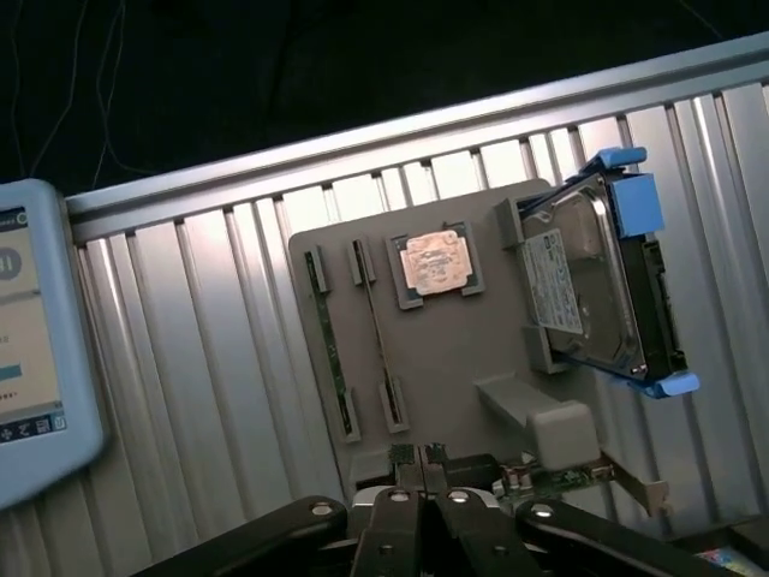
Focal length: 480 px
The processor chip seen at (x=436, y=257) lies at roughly 35 cm from the camera.
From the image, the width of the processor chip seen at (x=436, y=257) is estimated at 5 cm.
